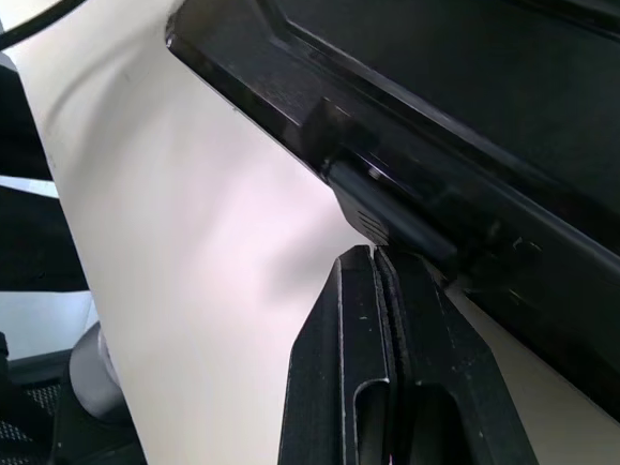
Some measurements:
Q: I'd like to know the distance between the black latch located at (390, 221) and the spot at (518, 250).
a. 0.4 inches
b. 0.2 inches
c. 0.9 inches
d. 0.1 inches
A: c. 0.9 inches
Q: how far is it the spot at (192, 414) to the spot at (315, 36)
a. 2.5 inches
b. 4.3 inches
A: b. 4.3 inches
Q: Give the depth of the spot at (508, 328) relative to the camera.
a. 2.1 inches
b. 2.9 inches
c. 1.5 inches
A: b. 2.9 inches
